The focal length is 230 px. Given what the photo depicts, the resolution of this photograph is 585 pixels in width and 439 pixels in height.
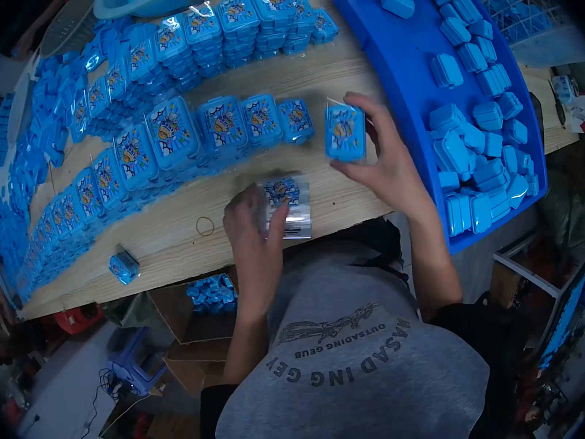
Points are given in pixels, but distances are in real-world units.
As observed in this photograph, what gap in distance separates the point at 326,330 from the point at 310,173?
0.729 ft

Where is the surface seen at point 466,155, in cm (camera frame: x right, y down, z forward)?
(25.1, -9.6, 24.4)

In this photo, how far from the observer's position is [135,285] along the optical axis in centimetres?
38.9

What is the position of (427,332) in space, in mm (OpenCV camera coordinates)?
(139, 116, 181)

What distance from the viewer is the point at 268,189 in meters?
0.311

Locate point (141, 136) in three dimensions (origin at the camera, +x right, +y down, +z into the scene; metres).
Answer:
(-0.132, -0.074, 0.154)

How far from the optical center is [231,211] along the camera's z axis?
26.5cm

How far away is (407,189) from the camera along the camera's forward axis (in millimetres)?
205

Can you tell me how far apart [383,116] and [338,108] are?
4.6 centimetres

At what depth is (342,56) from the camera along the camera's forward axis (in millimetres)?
294

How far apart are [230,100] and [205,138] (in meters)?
0.044

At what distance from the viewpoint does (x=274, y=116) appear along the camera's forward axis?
0.767 ft

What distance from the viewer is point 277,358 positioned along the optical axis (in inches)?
7.77

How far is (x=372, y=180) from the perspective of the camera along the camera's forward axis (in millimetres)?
217

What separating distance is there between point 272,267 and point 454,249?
0.882 ft

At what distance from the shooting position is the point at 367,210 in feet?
1.138

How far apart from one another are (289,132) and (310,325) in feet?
0.788

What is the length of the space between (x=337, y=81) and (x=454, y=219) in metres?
0.269

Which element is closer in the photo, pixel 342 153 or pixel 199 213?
pixel 342 153
